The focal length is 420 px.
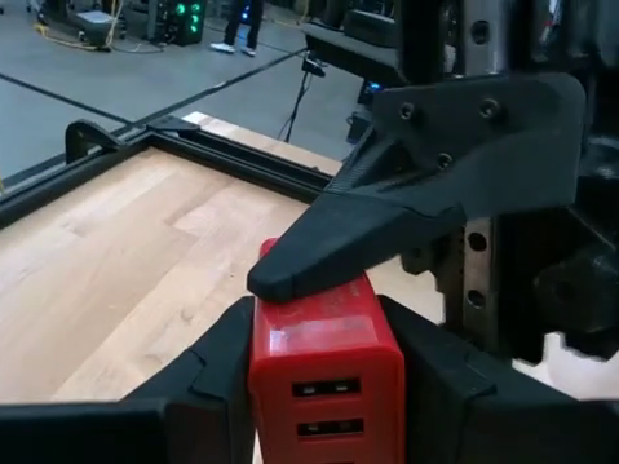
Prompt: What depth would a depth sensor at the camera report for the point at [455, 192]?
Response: 101 millimetres

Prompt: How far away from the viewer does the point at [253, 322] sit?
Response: 86 millimetres

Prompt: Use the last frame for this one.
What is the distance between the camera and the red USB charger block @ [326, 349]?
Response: 71 millimetres

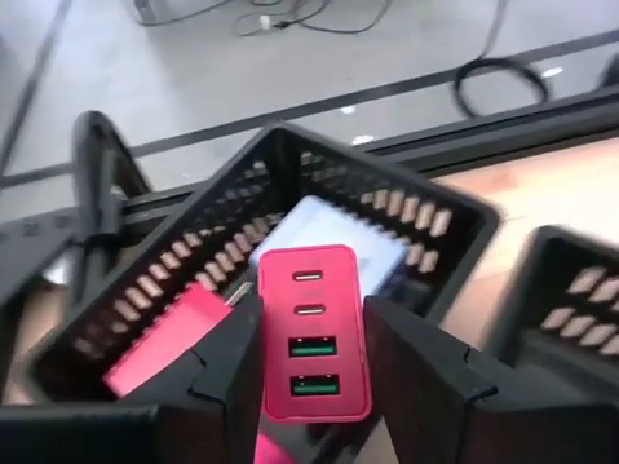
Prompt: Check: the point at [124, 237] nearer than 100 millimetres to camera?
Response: No

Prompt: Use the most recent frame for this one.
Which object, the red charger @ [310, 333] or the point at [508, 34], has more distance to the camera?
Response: The point at [508, 34]

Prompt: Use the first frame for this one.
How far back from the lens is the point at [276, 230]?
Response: 492 millimetres

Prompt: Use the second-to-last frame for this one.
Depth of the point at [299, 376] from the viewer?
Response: 71 millimetres

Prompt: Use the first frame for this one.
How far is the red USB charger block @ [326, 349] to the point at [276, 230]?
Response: 424 millimetres

